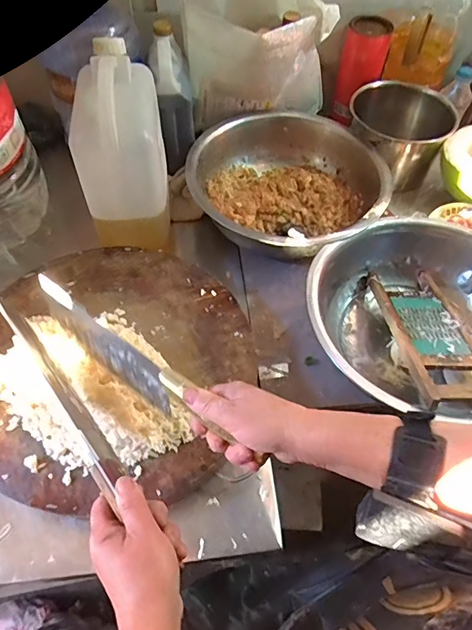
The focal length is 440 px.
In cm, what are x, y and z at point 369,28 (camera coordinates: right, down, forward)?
(26.1, -56.1, 86.8)

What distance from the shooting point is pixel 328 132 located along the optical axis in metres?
0.844

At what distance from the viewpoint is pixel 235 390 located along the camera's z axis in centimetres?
40.3

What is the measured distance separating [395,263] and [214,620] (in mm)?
577

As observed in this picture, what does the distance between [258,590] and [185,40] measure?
0.910m

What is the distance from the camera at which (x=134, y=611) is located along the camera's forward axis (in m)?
0.308

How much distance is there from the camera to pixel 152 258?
70.5 centimetres

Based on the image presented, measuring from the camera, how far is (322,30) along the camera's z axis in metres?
0.809

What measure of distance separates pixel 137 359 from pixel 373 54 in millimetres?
805

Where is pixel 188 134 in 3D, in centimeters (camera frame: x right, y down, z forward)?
(-8.7, -33.2, 81.3)

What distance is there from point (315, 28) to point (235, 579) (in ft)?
2.994

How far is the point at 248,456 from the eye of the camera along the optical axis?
0.382m

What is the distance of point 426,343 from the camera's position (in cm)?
59.2

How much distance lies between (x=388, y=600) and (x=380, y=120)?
0.912 meters

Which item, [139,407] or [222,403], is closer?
[222,403]

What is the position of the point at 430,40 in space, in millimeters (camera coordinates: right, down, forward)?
(387, -546, 881)

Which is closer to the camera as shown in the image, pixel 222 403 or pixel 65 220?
pixel 222 403

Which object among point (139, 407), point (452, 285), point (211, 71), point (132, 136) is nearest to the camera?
point (139, 407)

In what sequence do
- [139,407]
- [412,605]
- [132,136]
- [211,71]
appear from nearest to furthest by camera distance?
[412,605] → [139,407] → [132,136] → [211,71]

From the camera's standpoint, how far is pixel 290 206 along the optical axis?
0.785m

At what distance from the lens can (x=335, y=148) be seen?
2.776 ft

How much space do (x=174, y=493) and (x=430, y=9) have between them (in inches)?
36.56

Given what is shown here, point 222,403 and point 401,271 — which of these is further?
point 401,271
